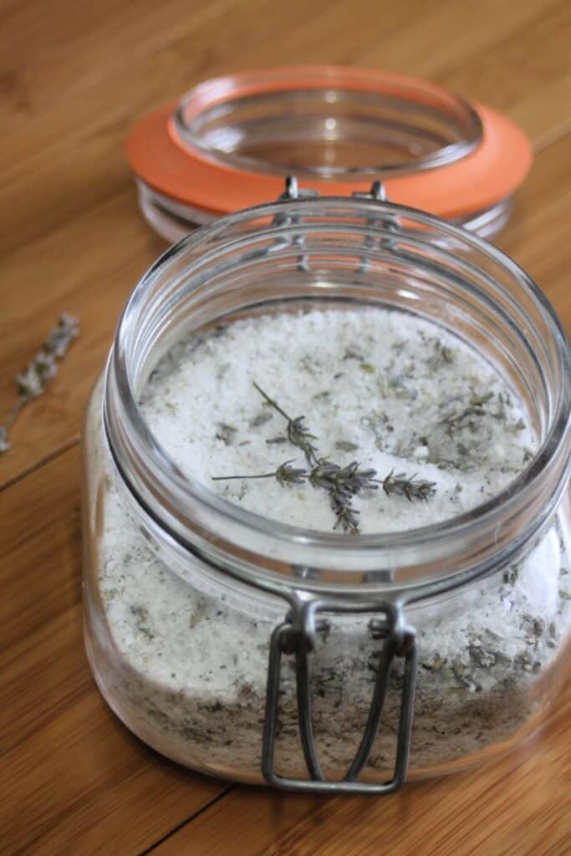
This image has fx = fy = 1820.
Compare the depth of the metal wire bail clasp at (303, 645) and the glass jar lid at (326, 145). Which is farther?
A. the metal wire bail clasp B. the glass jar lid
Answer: B. the glass jar lid
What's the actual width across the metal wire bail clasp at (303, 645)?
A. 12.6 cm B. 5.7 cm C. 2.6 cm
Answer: C. 2.6 cm
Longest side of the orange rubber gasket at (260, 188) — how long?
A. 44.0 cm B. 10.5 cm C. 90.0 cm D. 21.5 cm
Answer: B. 10.5 cm
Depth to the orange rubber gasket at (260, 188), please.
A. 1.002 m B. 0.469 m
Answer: B. 0.469 m
